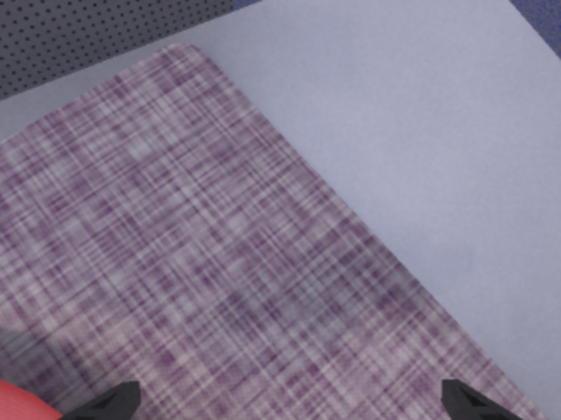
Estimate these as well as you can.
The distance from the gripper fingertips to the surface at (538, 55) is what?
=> 0.21 meters
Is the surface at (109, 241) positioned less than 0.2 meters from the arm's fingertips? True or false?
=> true
